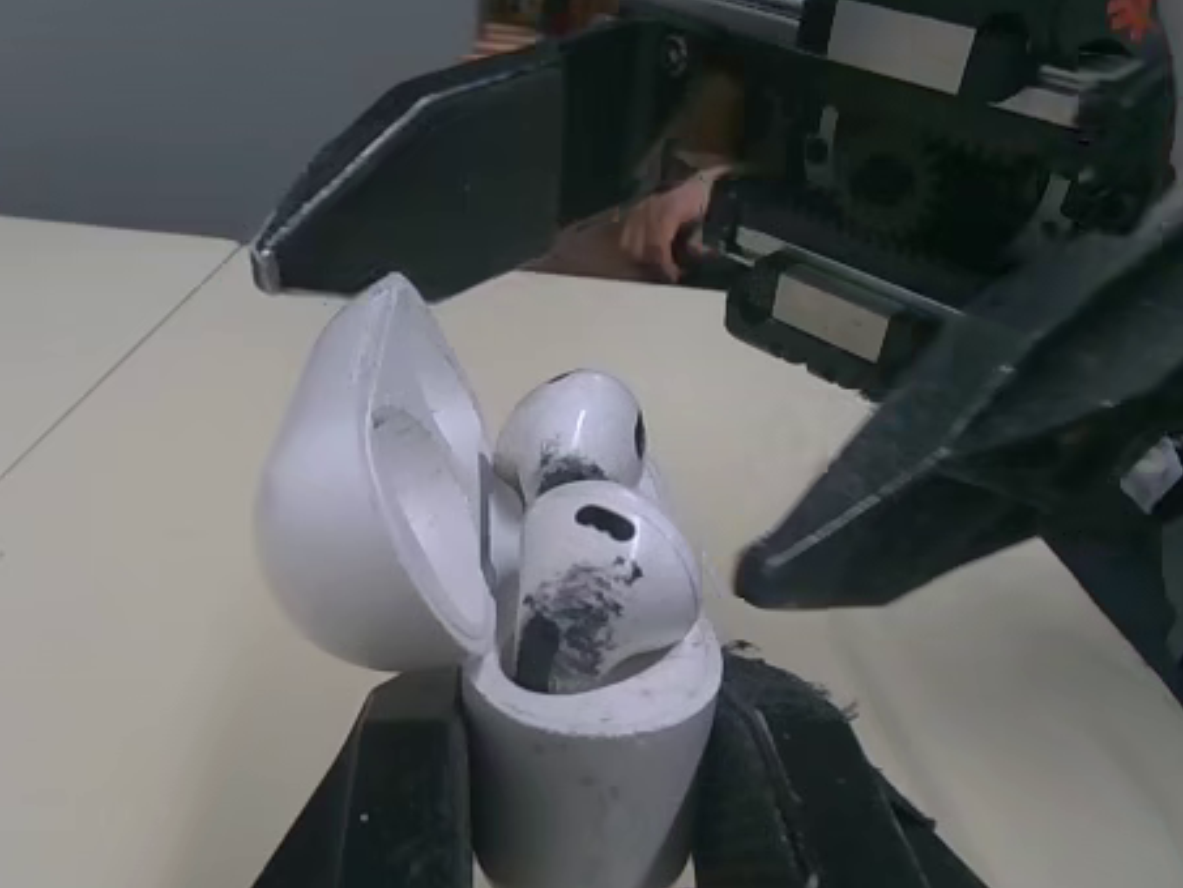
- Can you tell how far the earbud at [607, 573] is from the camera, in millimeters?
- Around 77 mm.
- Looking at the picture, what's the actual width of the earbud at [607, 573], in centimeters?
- 1.4 cm wide.
